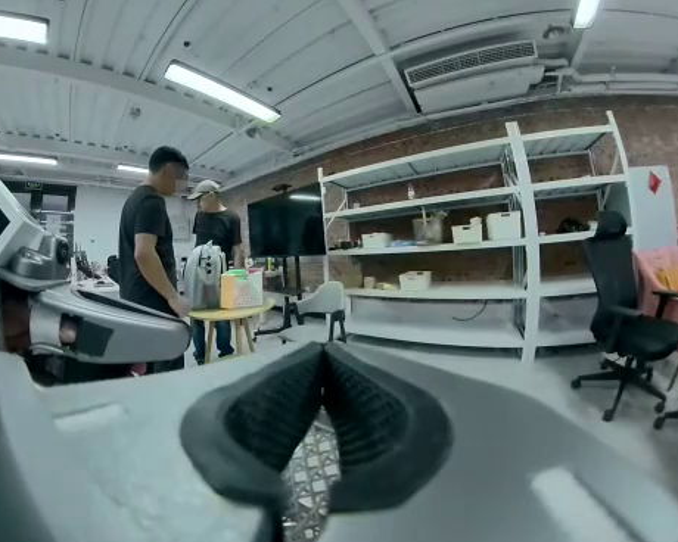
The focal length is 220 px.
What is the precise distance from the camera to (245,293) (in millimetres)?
1333

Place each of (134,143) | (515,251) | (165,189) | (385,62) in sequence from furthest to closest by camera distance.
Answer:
(134,143), (515,251), (385,62), (165,189)

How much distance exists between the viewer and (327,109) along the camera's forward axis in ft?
7.962

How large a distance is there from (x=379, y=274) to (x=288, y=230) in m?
1.280

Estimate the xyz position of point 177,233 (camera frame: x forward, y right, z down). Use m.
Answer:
(4.491, -3.858, -0.786)

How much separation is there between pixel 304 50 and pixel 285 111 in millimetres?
1042

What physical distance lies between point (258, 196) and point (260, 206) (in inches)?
64.50

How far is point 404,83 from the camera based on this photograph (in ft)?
5.993

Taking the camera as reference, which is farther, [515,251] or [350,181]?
[350,181]

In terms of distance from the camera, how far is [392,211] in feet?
7.662

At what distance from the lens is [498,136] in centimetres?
189.2

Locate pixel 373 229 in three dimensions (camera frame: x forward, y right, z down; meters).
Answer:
(2.797, 0.449, -0.532)

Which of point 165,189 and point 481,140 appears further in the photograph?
point 481,140

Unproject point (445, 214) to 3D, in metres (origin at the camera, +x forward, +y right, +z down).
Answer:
(1.930, 1.008, -0.504)

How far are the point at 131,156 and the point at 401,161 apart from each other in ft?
14.135

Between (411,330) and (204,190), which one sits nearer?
(204,190)

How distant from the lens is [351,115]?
8.510ft

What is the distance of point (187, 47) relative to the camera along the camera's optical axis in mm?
1063

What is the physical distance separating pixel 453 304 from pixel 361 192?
1.797 metres

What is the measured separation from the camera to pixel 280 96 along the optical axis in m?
2.047

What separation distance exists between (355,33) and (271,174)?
9.333 feet

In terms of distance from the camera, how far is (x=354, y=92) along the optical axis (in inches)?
82.32

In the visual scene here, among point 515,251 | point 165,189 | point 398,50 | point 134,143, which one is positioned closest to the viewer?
point 165,189
